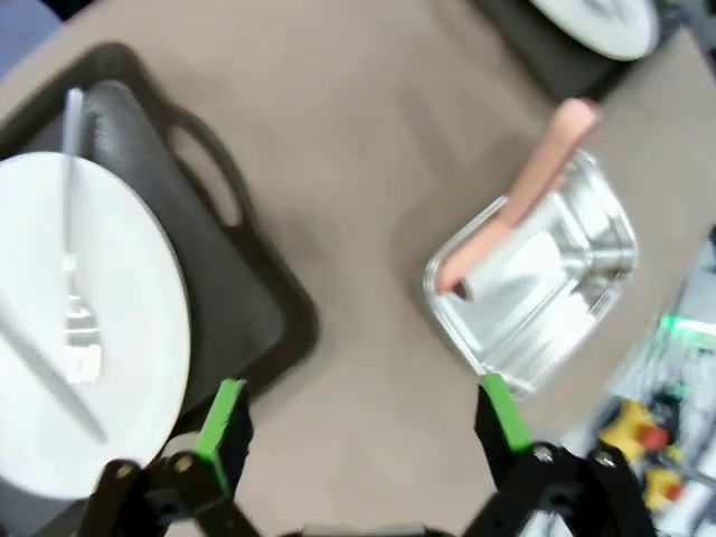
### distance camera pixel [596, 75]
I need it in centimeters.
34.6

### Compute the norm of the vector from pixel [518, 366] to pixel [322, 425]. I need it in centimeters.
16.0

### depth of pixel [518, 366]
I need it in centimeters.
30.0

### Next, the distance between pixel [676, 157] and pixel [574, 184]. I need it in centimeters.
24.1

### Can you tell if pixel [574, 79] is more than 20 centimetres away from the camera? Yes or no?
Yes

### Can you tell how much farther the camera is from pixel [676, 157] than from pixel [345, 218], in centimeters?
9.1

